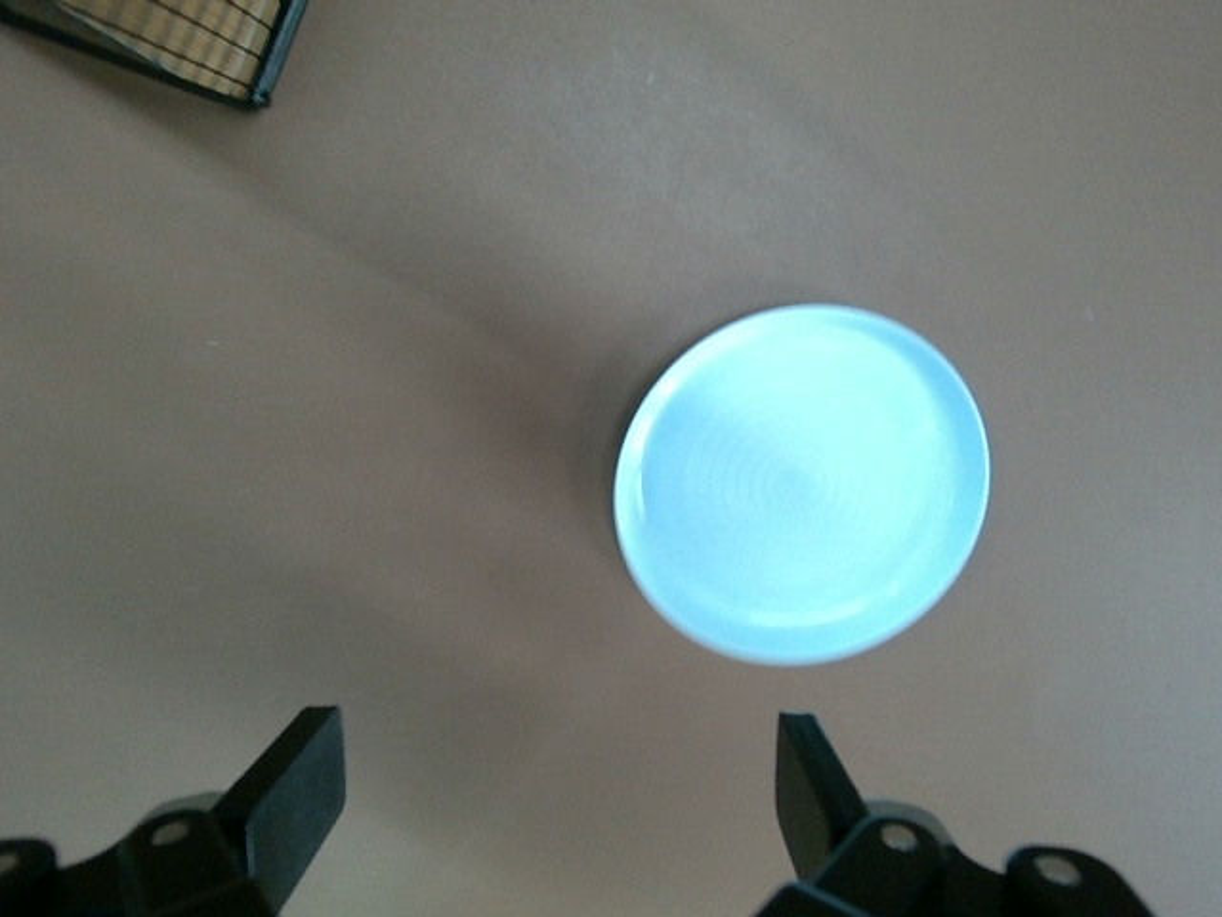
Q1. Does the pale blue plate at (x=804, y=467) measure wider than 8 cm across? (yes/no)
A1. yes

